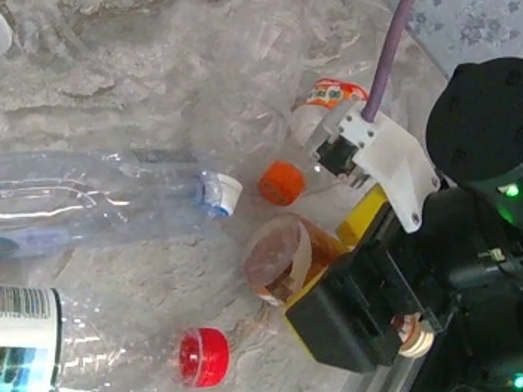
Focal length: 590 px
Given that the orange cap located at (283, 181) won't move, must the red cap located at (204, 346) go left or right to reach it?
right
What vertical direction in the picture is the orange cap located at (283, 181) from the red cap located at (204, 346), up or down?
up
